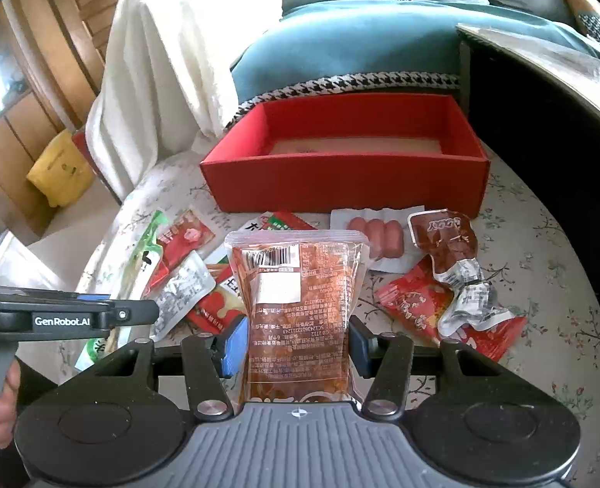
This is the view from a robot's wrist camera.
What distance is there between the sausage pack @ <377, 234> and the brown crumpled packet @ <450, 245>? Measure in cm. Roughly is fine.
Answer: roughly 7 cm
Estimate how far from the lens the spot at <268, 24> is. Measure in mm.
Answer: roughly 443 mm
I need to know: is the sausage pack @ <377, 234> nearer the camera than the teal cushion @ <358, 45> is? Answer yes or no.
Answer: yes
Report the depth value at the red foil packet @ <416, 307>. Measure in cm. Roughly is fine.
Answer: roughly 19 cm
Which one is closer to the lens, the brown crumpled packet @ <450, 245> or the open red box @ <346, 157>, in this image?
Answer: the brown crumpled packet
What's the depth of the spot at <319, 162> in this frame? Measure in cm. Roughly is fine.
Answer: roughly 25 cm
